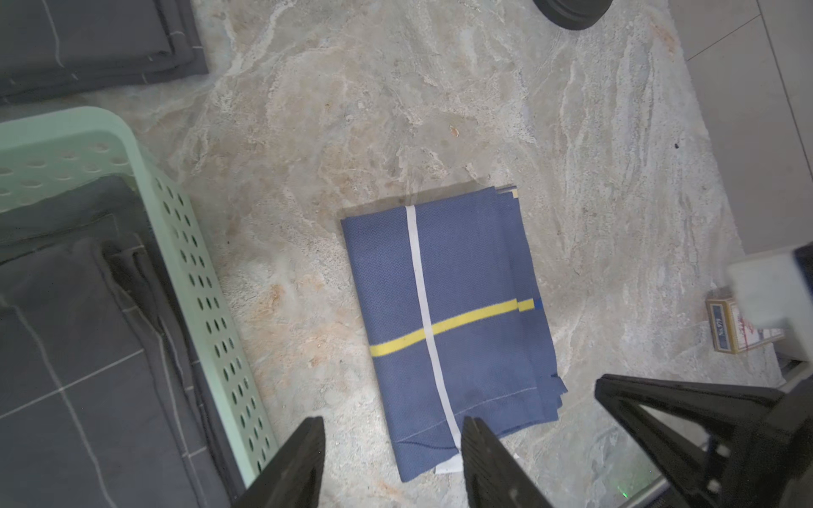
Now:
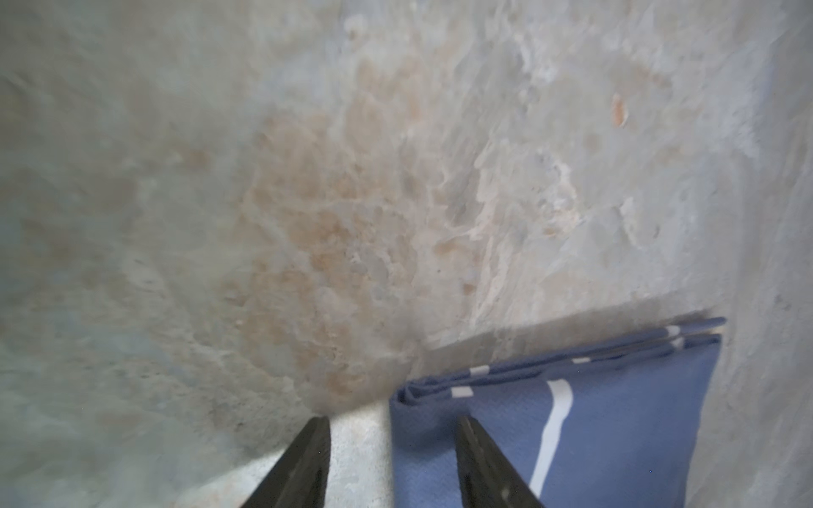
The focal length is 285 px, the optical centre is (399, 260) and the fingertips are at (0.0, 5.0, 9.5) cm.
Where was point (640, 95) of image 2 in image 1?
[462, 124]
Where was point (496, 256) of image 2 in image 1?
[411, 188]
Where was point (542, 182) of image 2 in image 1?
[425, 159]
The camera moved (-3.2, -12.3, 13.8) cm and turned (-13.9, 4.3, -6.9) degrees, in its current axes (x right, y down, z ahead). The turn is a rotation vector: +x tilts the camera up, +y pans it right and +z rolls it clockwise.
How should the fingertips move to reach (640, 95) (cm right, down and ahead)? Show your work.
In image 1: (462, 124)
Lens distortion: small
Corrected for the turn = (462, 124) rotated by (13.9, -4.3, 6.9) degrees = (471, 39)
Parallax in x = 471 - 640 = -169 px
Pixels from centre = 471 - 399 = 72 px
Depth = (focal length * move right - pixels from centre * move ahead) / parallax = (285 * (-3.2) - 72 * 13.8) / (-169) = (-912 - 993.6) / (-169) = -1905.6 / (-169) = 11.3 cm
Right of the camera ~ 9.6 cm
Down from the camera ~ -6.2 cm
From the fingertips = (right, down, depth) - fingertips = (9.6, -6.2, 11.3) - (0.0, 5.0, 9.5) = (9.6, -11.2, 1.8) cm
Between the fingers? no
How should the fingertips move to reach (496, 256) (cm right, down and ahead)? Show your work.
In image 1: (411, 188)
Lens distortion: small, but non-square pixels can throw off triangulation
Depth by eye ~ 10.4 cm
Right of the camera = (x - centre x) * depth / focal length = (496 - 399) * 10.4 / 285 = 3.5 cm
Down from the camera = (y - centre y) * depth / focal length = (256 - 260) * 10.4 / 285 = -0.1 cm
From the fingertips = (right, down, depth) - fingertips = (3.5, -0.1, 10.4) - (0.0, 5.0, 9.5) = (3.5, -5.1, 0.9) cm
Between the fingers? no
